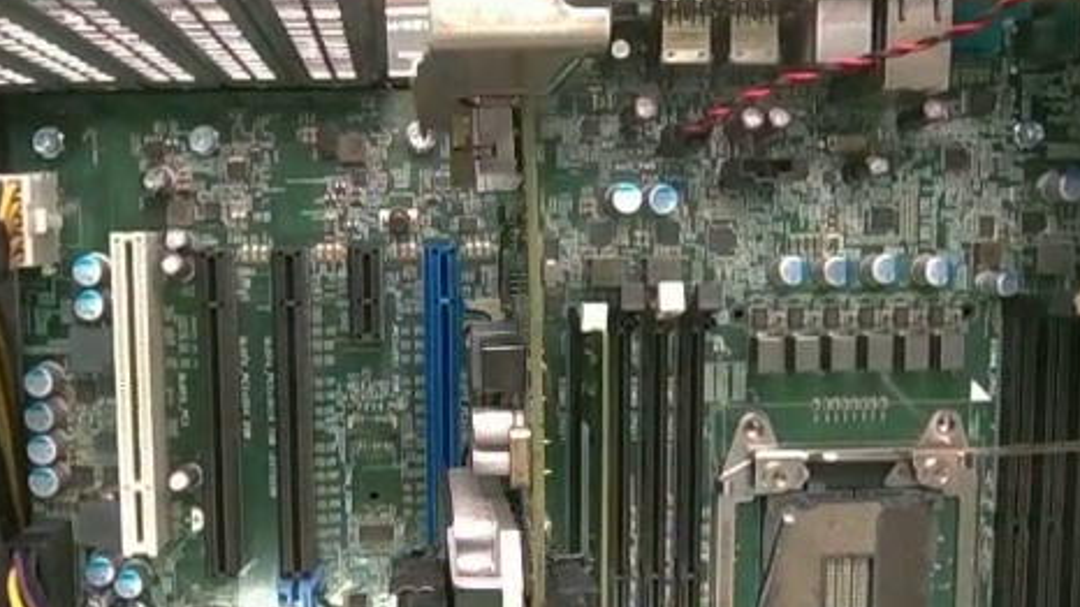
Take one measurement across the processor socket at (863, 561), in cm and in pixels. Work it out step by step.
Physical size ≈ 7.7 cm
Endpoints: (718, 560), (977, 563)
Apparent size = sqrt((977 - 718)^2 + (563 - 560)^2) = 259 px
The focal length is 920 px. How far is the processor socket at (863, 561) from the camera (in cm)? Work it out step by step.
Distance = focal length * physical size / apparent size = 920 * 7.7 / 259 = 27.4 cm
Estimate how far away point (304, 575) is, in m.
0.25
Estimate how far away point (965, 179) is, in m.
0.25
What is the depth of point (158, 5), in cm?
15.8
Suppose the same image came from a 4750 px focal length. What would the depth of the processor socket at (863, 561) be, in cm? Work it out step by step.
Distance = focal length * physical size / apparent size = 4750 * 7.7 / 259 = 141.2 cm
